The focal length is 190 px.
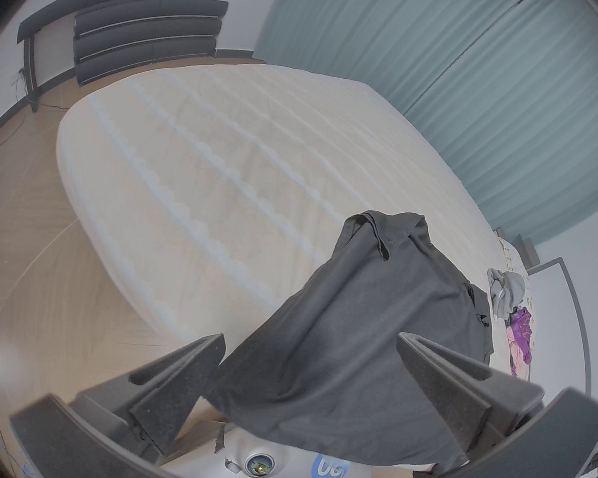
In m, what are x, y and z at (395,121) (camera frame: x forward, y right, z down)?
(0.758, 0.459, -0.577)

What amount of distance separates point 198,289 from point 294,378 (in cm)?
11.8

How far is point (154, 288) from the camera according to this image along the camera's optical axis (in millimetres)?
141

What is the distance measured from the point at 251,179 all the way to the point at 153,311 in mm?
178

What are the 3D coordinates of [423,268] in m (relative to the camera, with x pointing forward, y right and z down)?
(0.292, 0.223, 0.053)

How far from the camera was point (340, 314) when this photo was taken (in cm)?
19.0

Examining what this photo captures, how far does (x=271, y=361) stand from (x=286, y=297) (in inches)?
2.46

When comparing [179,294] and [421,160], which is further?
[421,160]

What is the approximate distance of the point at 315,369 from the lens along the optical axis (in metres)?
0.153

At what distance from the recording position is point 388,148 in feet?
1.606

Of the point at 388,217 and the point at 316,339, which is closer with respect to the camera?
the point at 316,339

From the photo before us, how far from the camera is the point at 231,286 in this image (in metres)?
0.166

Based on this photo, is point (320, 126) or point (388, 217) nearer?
point (388, 217)

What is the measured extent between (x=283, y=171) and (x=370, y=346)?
25.2cm

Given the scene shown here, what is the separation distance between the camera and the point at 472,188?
1.149 meters

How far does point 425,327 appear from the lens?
23.4 cm

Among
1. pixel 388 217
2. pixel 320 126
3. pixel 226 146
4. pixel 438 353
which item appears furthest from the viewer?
pixel 320 126

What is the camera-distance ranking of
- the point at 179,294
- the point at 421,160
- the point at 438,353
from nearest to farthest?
1. the point at 438,353
2. the point at 179,294
3. the point at 421,160

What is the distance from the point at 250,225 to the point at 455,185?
3.645ft

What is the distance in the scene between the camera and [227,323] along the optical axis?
0.499 ft

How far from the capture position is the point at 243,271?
17.7 cm

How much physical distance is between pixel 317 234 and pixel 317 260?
0.112 ft

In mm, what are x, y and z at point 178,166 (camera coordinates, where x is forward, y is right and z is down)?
(192, -142, -86)
